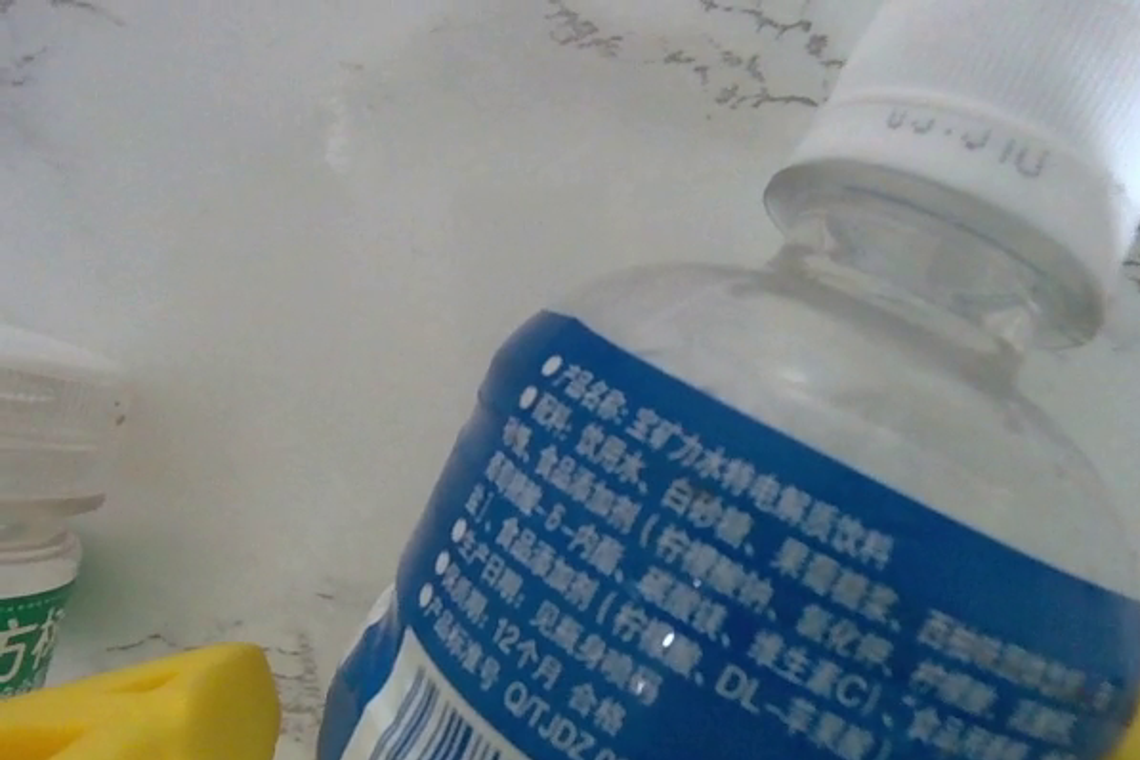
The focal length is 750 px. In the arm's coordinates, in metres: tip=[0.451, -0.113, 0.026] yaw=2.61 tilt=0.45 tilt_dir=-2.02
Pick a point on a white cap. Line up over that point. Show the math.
White cap: pixel (62, 392)
Where the gripper would land: (620, 652)
Error right in the picture ≈ -0.068 m
Error up in the picture ≈ 0.037 m
Picture right, in the arm's axes = (cos(yaw), sin(yaw)) = (cos(2.61), sin(2.61)) = (-0.862, 0.507)
Picture up, in the arm's axes = (-sin(yaw), cos(yaw)) = (-0.507, -0.862)
Move = error right × picture right + error up × picture up = -0.068 × (-0.862, 0.507) + 0.037 × (-0.507, -0.862) = (0.040, -0.066) m
Target = tip + move = (0.451, -0.113) + (0.040, -0.066) = (0.491, -0.179) m
Length of the move = √(0.040² + (-0.066)²) = 0.077 m
Lined up before moving (within 0.02 m)? 0.077 ≥ 0.02, so no
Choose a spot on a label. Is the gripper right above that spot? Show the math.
Label: pixel (31, 619)
Where the gripper would land: (620, 652)
Error right in the picture ≈ -0.072 m
Error up in the picture ≈ 0.009 m
Picture right, in the arm's axes = (cos(yaw), sin(yaw)) = (cos(2.61), sin(2.61)) = (-0.862, 0.507)
Picture up, in the arm's axes = (-sin(yaw), cos(yaw)) = (-0.507, -0.862)
Move = error right × picture right + error up × picture up = -0.072 × (-0.862, 0.507) + 0.009 × (-0.507, -0.862) = (0.058, -0.044) m
Target = tip + move = (0.451, -0.113) + (0.058, -0.044) = (0.509, -0.157) m
Length of the move = √(0.058² + (-0.044)²) = 0.073 m
Lined up (within 0.02 m)? 0.073 ≥ 0.02, so no
